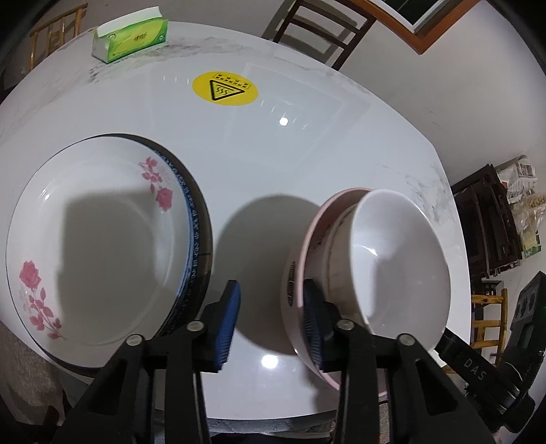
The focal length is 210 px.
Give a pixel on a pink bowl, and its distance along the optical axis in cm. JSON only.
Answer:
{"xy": [309, 239], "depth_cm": 11.0}

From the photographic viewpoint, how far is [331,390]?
16.3 centimetres

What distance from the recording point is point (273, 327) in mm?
168

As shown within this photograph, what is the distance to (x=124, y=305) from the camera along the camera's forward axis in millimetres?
122

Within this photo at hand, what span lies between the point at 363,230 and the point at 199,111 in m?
0.225

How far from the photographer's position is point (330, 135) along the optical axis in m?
0.292

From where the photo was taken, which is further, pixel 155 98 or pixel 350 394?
pixel 155 98

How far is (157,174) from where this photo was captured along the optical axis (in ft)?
0.452

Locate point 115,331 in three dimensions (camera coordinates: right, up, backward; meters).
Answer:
(-0.117, -0.074, -0.112)

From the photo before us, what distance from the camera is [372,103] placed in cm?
43.8

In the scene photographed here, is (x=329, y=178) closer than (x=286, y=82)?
Yes

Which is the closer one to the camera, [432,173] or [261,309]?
[261,309]

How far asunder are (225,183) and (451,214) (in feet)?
1.959

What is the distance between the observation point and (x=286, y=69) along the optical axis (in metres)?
0.332

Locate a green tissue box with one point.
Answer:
(129,37)

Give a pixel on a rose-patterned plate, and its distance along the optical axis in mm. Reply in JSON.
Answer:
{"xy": [102, 239], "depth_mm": 130}

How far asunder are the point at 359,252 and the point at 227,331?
0.124 m

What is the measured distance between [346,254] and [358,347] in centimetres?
4.5

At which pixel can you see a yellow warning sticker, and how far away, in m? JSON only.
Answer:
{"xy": [225, 88], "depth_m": 0.246}

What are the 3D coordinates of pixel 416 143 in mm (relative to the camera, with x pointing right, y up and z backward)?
(432, 265, -477)

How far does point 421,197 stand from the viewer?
0.355m

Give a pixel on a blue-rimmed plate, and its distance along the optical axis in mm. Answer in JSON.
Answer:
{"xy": [194, 232], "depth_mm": 137}

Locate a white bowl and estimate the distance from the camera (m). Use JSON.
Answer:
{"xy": [403, 256], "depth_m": 0.153}
